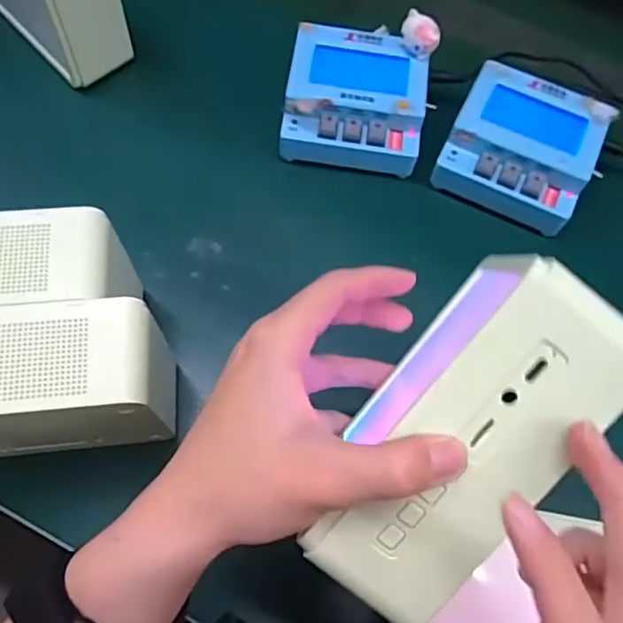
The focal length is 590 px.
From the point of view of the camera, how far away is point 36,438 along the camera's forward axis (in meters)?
0.34

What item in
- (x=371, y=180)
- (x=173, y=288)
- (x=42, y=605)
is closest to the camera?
(x=42, y=605)

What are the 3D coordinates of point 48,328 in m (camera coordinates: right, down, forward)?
(-0.124, 0.008, 0.277)

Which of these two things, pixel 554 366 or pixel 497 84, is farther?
pixel 497 84

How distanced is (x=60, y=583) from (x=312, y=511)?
0.10 metres

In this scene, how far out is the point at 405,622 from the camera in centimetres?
21.0

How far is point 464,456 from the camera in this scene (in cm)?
19.8

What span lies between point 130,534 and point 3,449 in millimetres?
165

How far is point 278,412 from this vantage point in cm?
21.8

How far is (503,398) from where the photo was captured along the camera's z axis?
20.2cm

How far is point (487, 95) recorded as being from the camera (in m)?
0.43

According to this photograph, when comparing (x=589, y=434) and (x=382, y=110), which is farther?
(x=382, y=110)

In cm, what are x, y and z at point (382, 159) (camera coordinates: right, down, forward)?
(5.3, -11.3, 43.8)

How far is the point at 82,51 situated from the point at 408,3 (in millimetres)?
306

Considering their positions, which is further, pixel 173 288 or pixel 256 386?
pixel 173 288

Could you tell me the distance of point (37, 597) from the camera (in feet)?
0.72

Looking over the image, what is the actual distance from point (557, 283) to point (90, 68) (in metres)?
0.41

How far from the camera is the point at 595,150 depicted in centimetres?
41.6

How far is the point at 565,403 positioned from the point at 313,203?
305 mm

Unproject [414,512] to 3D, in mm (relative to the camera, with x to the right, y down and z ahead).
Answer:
(36, 71, 207)

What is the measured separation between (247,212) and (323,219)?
0.198ft

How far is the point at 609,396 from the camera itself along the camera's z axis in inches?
7.73

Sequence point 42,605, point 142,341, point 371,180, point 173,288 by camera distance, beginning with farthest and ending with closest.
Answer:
point 371,180 > point 173,288 > point 142,341 > point 42,605
